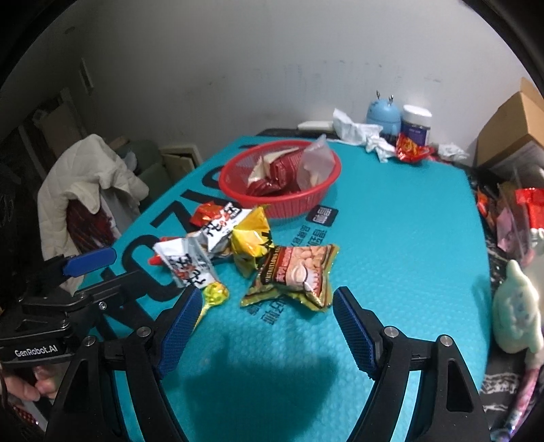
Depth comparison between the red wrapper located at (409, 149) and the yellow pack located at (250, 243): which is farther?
The more distant is the red wrapper.
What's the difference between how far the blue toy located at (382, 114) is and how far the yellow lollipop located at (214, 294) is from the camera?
by 14 cm
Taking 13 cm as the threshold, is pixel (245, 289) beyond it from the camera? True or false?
true
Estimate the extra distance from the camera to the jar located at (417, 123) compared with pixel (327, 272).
Approximately 12 cm.
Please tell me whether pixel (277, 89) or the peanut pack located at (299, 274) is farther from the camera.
Pixel (277, 89) is further.
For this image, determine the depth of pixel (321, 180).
The camera is 28 cm from pixel (321, 180).
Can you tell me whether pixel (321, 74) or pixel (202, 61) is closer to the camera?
Pixel (321, 74) sits closer.
